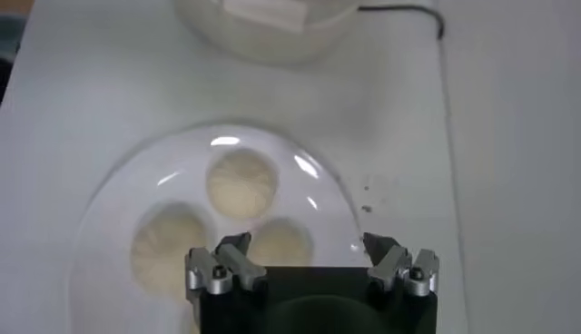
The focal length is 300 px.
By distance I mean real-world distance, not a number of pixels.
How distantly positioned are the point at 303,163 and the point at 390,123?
14.1cm

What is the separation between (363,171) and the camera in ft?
1.289

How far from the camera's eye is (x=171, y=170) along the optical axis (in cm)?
33.9

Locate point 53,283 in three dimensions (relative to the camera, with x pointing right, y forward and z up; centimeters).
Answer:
(-25.1, 30.7, -12.0)

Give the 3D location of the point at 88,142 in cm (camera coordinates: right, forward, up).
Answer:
(-23.2, 33.4, 3.0)

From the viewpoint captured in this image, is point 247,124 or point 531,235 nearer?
point 247,124

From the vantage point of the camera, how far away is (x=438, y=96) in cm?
43.4

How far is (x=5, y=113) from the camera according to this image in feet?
1.054

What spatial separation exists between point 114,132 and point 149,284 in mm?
175

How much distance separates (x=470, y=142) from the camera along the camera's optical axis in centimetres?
43.3

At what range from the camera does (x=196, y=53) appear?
372 mm

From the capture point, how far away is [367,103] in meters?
0.409

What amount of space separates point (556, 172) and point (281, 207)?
0.418 meters

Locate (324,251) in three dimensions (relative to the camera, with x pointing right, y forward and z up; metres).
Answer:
(0.037, 0.362, -0.102)

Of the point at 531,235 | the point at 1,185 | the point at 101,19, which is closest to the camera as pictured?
the point at 1,185

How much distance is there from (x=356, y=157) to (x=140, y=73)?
0.944ft

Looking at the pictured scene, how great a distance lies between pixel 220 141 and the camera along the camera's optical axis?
0.352 meters

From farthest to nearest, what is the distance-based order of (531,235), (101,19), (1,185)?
(531,235)
(101,19)
(1,185)

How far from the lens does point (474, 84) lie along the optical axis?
0.449 metres

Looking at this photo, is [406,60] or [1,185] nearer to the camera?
[1,185]

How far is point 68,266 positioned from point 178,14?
0.319 meters

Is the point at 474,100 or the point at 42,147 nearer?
the point at 42,147

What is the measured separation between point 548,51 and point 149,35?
1.933 feet
